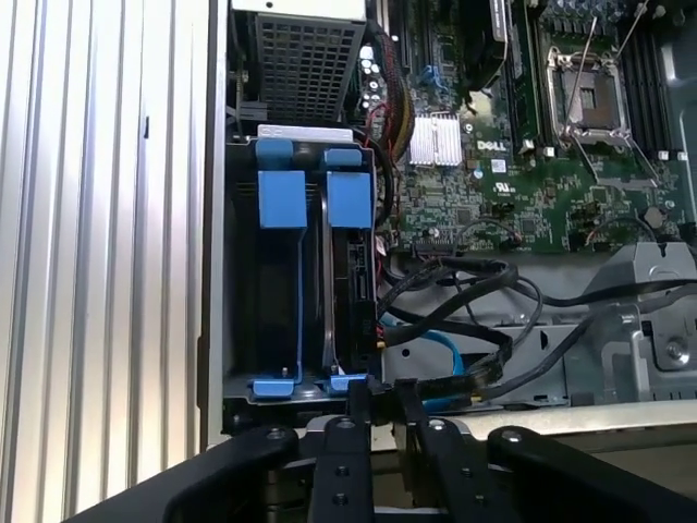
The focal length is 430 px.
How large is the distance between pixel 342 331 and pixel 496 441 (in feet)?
0.328

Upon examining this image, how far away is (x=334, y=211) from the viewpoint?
0.193m

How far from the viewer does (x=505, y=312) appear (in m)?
0.356

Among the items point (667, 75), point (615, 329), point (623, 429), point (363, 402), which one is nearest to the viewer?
point (363, 402)

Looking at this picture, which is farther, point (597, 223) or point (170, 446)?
point (597, 223)

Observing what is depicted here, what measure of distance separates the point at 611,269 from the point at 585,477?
259 mm

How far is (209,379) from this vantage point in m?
0.162

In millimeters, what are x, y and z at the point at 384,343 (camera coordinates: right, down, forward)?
(15, 35, 186)

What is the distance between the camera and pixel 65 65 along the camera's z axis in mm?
343

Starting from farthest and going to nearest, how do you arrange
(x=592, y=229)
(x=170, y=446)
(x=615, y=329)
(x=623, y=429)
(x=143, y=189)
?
(x=592, y=229), (x=143, y=189), (x=170, y=446), (x=615, y=329), (x=623, y=429)

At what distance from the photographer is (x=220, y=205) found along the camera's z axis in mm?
172

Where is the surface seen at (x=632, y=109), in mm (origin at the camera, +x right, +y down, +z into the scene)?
(262, -143, 393)

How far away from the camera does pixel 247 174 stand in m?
0.204

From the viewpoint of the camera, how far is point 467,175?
14.10 inches

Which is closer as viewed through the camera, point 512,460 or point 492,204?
point 512,460

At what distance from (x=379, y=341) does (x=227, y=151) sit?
0.108 metres

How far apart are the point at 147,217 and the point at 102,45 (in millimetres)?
153

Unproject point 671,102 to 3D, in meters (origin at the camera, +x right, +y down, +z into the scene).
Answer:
(0.306, -0.154, 0.403)

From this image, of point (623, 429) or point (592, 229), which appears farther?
point (592, 229)

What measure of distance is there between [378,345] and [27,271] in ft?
0.930

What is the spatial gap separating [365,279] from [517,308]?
0.213 meters

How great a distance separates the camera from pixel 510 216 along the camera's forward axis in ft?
1.179

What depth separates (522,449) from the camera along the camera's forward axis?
0.094 meters
